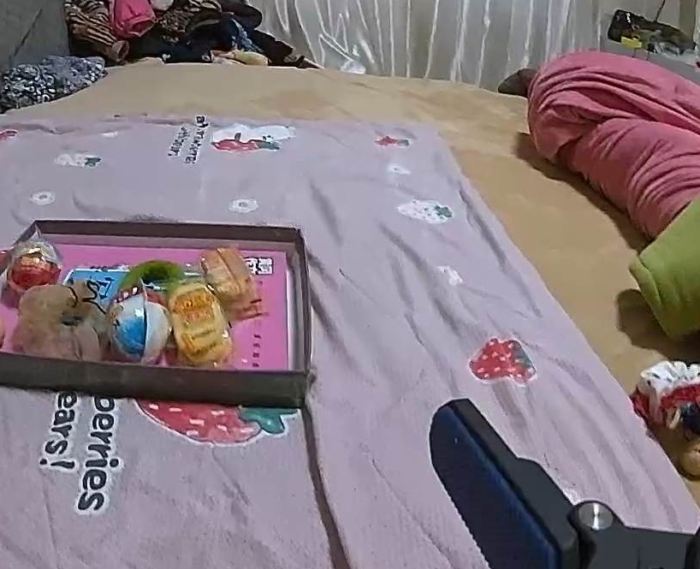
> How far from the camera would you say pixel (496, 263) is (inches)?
23.8 in
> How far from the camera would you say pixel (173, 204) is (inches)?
24.7 in
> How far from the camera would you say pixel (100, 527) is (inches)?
10.2 in
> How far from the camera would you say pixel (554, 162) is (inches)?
38.0 in
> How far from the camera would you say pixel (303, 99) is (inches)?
48.3 in
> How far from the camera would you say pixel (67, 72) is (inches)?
48.1 in
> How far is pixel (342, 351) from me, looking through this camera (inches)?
17.5 in
